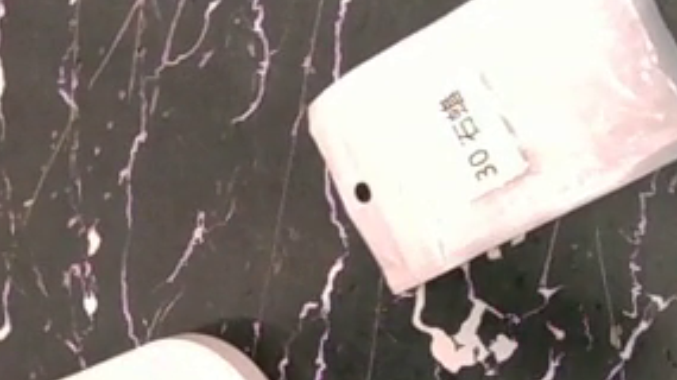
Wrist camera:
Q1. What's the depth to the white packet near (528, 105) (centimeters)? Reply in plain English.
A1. Measured from the camera, the white packet near (528, 105) is 25.4 cm away.

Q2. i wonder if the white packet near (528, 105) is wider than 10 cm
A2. nope

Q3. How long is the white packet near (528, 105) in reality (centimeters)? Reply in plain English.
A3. In the real world, the longest dimension of the white packet near (528, 105) is about 9.3 cm.

